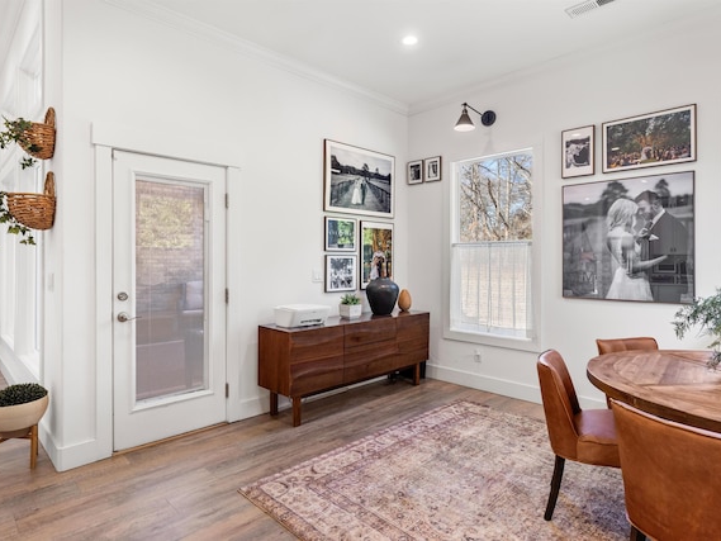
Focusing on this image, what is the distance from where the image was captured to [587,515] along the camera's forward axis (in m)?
2.19

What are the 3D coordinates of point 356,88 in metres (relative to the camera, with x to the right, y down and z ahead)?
(-0.04, -1.93, 4.44)

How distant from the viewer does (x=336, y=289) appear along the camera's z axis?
433 centimetres

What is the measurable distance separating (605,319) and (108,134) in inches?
161

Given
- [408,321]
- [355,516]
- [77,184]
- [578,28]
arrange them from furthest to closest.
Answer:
1. [408,321]
2. [578,28]
3. [77,184]
4. [355,516]

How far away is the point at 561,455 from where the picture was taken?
2.07m

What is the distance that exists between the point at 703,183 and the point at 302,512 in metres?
3.56

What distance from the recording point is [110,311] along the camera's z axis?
9.37 ft

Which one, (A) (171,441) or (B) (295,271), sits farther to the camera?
(B) (295,271)

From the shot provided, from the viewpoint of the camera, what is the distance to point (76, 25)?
2.70 metres

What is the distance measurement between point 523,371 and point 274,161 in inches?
122

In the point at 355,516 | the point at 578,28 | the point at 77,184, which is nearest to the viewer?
the point at 355,516

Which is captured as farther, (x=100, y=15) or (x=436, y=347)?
(x=436, y=347)

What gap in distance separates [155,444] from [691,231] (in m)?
4.27

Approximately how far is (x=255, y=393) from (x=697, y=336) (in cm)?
352

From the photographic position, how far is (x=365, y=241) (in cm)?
461

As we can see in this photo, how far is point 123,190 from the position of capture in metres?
2.91

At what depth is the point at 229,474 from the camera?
2.63 m

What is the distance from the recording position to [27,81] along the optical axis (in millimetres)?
3813

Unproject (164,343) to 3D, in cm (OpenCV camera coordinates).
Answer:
(-148, 55, 316)

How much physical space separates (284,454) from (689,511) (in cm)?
230

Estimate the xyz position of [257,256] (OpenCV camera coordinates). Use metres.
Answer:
(-0.90, -0.12, 3.67)

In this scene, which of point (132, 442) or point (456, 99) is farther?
point (456, 99)
